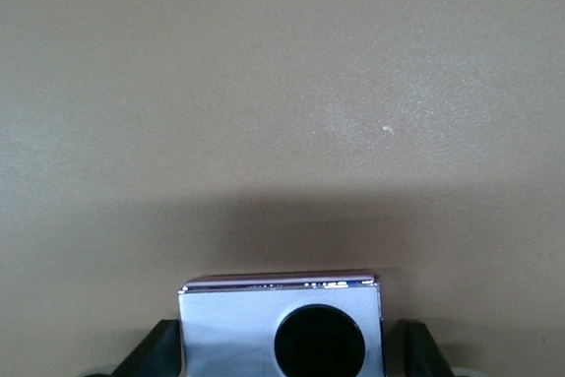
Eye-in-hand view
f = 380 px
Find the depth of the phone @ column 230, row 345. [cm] Roughly 13.8 cm.
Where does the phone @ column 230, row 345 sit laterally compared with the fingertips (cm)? Looks like 2.1 cm to the left.
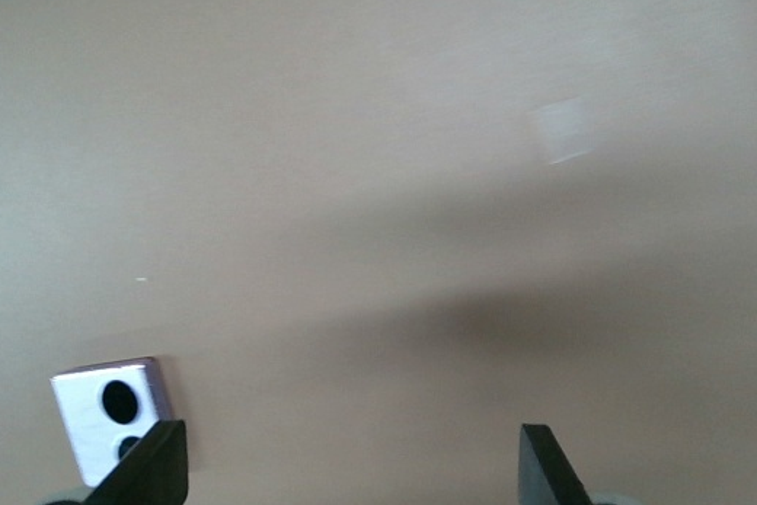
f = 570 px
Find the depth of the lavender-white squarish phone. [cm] Roughly 37.8 cm.
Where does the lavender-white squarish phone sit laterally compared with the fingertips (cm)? Looks like 18.1 cm to the left.
